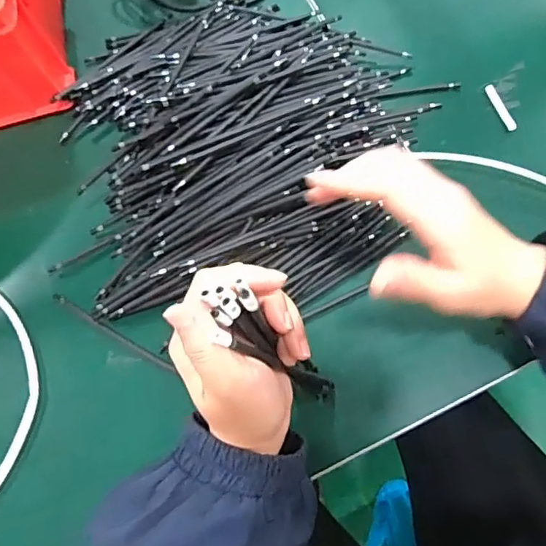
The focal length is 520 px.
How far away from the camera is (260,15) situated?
21.17 inches

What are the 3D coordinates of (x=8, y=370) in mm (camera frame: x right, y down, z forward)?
(-206, 75, 463)

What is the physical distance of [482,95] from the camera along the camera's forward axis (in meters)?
0.48

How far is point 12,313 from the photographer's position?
482 mm

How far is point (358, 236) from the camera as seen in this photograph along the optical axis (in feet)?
1.39

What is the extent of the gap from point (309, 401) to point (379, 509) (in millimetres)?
677

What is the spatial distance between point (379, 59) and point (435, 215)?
304 mm

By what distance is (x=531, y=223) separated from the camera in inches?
15.87

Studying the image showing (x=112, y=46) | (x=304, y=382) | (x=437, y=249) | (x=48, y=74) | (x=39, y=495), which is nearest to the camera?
(x=437, y=249)

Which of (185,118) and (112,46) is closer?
(185,118)

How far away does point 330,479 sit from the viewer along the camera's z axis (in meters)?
1.04

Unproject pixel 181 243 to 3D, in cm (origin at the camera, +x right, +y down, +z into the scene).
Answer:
(-7.1, -2.6, 44.1)

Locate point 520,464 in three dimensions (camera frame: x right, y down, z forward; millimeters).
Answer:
(278, 212, 553)

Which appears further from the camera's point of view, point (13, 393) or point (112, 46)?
point (112, 46)

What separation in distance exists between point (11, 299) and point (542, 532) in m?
0.54

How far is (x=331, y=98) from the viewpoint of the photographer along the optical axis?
1.373 ft

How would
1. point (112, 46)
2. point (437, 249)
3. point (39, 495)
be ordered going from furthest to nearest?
point (112, 46), point (39, 495), point (437, 249)

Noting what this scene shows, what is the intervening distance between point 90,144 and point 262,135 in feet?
0.70

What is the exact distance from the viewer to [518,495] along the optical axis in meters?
0.53

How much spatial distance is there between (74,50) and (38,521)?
0.47 meters

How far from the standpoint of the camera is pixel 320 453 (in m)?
0.38

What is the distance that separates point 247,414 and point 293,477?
6.6cm
